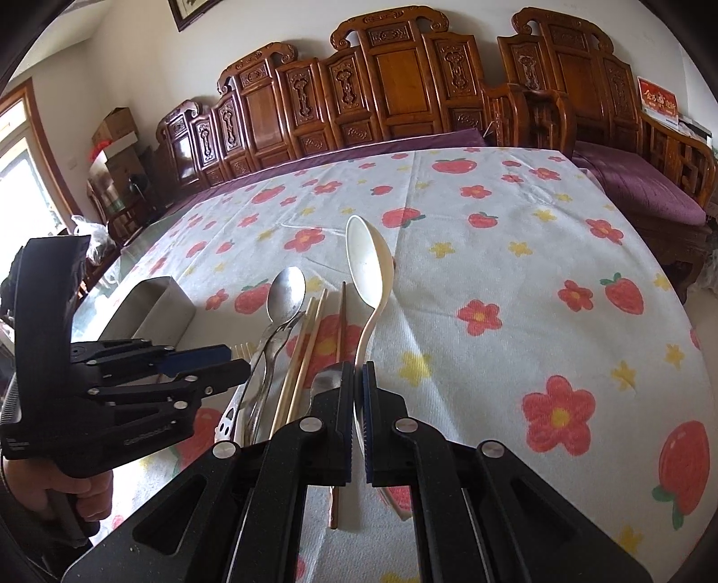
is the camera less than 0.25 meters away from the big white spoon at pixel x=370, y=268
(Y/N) Y
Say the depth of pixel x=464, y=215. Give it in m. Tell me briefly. Roughly 0.298 meters.
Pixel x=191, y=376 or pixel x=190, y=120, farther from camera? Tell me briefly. Probably pixel x=190, y=120.
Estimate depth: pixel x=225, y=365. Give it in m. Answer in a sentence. That's 0.157 meters.
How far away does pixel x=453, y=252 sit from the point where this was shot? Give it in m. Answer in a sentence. I'd estimate 0.258 meters.
